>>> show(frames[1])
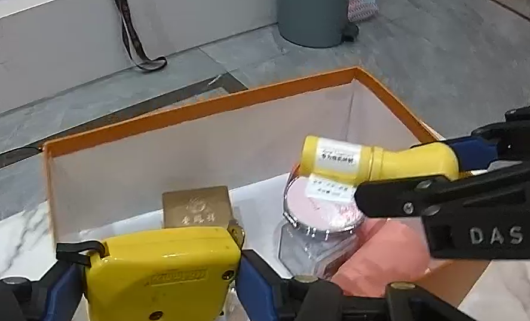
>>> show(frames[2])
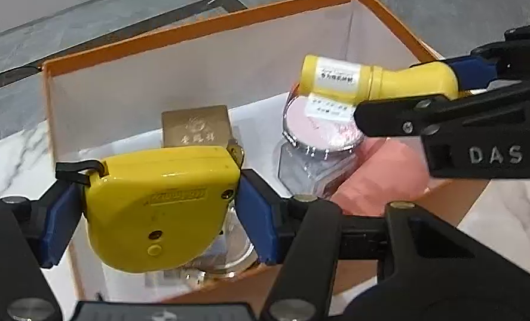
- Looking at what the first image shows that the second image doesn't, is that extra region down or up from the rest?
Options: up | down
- up
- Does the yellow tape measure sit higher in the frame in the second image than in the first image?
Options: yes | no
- yes
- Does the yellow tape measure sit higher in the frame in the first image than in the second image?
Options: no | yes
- no
